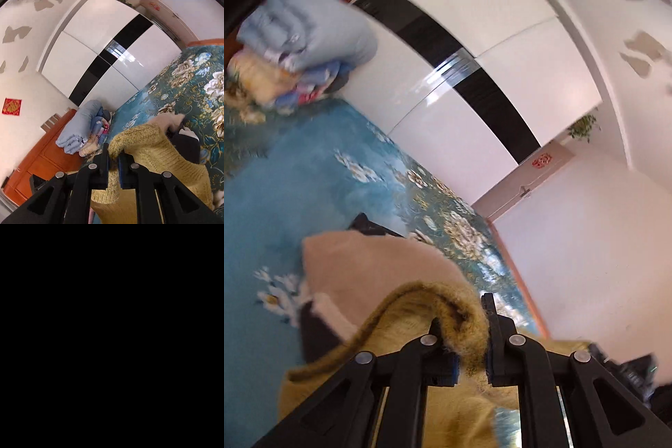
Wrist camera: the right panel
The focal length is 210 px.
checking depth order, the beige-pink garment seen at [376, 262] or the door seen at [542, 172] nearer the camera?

beige-pink garment

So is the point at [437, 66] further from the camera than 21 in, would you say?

yes

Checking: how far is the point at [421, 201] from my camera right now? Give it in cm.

93

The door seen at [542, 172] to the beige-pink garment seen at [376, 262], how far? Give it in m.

3.08

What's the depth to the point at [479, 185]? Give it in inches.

78

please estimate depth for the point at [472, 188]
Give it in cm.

197

